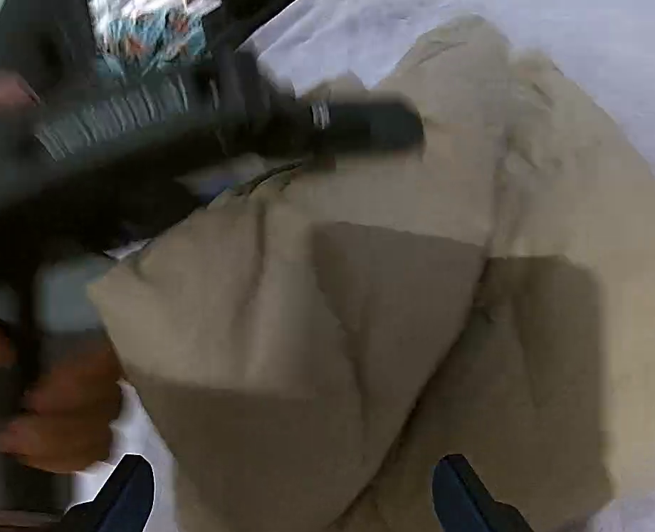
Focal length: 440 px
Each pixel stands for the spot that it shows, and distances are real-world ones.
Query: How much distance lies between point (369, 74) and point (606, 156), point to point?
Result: The direct distance between point (369, 74) and point (606, 156) works out to 10.6 in.
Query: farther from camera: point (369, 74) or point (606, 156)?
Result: Seen from the camera, of point (369, 74) and point (606, 156) the further one is point (369, 74).
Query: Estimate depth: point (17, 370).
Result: In camera coordinates, point (17, 370) has a depth of 5.1 in.
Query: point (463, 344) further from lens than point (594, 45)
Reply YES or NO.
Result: NO
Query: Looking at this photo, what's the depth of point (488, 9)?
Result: The distance between the lens and point (488, 9) is 14.4 in.
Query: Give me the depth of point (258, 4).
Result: Measured from the camera, point (258, 4) is 25.8 in away.
